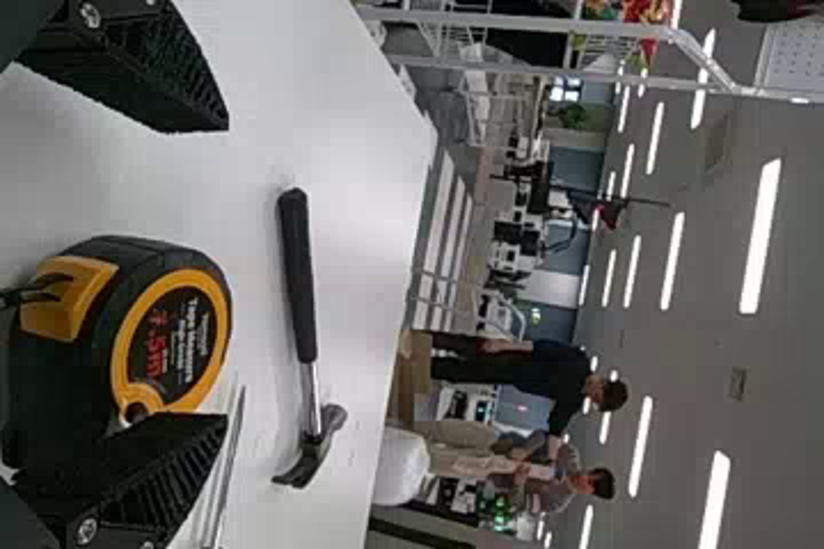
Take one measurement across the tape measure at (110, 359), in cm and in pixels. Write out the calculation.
Physical size ≈ 6.4 cm
Edges: (73, 247), (131, 421)
Size in pixels = √((131 − 73)² + (421 − 247)²) = 183 px
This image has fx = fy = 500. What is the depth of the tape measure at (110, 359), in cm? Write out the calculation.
Depth = focal length × physical size / size in pixels = 500 × 6.4 / 183 = 17.5 cm
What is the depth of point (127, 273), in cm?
16.4
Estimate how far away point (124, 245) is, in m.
0.18
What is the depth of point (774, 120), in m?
4.23
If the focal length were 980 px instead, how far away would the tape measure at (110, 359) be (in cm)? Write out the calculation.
Depth = focal length × physical size / size in pixels = 980 × 6.4 / 183 = 34.3 cm
